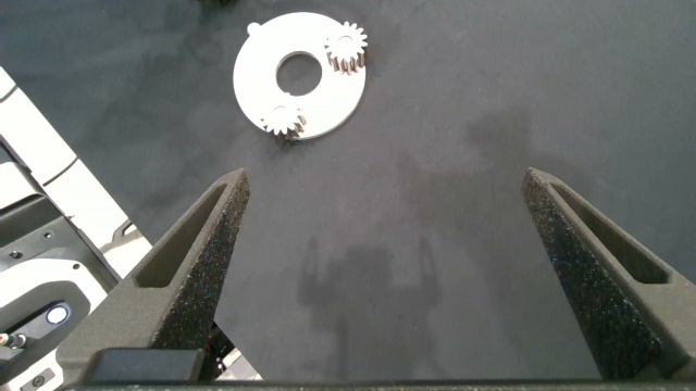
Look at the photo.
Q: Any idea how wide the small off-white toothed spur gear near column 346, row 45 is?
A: Approximately 0.040 meters.
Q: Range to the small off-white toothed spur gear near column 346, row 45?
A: Around 0.348 meters.
